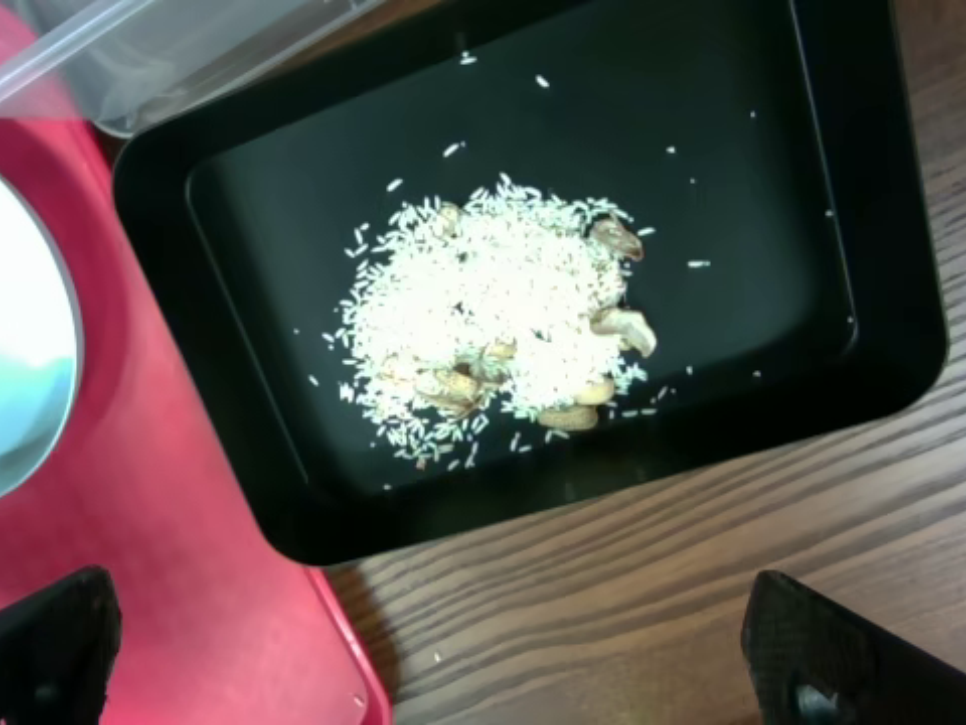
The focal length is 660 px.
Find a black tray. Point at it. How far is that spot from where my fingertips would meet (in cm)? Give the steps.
Where the fingertips would meet: pixel (429, 600), depth ≈ 9.5 cm
Black tray: pixel (747, 81), depth ≈ 24.4 cm
Ahead = object depth − fingertip depth = 24.4 − 9.5 = 14.9 cm
Right of the fingertips ≈ 11.9 cm
Down from the fingertips ≈ -14.0 cm
Total distance = √(ahead² + right² + down²) = √(14.9² + 11.9² + (-14.0)²) = 23.7 cm
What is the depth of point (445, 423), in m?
0.29
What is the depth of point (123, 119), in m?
0.27
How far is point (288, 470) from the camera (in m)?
0.30
